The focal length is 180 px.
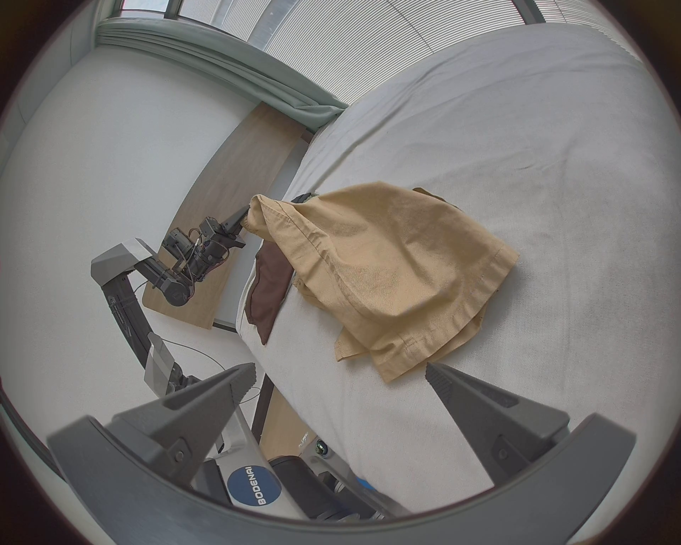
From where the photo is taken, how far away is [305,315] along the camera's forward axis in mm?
406

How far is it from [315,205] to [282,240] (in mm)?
88

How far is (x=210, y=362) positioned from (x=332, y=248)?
1.066 m

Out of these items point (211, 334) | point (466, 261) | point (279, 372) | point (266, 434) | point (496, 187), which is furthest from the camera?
point (266, 434)

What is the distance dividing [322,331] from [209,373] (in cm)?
95.8

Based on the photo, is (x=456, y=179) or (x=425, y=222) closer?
(x=425, y=222)

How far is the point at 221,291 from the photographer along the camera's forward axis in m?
0.848

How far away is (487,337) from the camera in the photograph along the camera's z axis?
0.150 m

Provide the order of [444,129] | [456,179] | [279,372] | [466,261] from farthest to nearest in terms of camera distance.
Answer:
[279,372], [444,129], [456,179], [466,261]

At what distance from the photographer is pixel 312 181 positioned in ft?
2.348

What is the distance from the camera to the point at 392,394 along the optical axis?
19.9 cm

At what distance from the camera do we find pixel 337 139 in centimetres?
73.8

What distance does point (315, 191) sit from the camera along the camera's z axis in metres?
0.651

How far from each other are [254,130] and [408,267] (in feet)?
4.348

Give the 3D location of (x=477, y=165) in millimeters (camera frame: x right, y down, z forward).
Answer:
(207, -161, 212)

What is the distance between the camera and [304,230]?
26.3cm

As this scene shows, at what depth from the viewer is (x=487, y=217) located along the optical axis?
0.187 meters

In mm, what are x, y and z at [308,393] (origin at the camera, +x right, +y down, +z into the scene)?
(-62, 230, 308)

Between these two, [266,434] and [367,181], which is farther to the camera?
[266,434]

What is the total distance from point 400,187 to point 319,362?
0.315 m

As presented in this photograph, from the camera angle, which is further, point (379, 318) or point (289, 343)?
point (289, 343)

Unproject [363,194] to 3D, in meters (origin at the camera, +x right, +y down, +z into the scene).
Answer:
(0.035, -0.119, 0.268)

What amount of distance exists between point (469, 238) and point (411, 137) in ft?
1.141
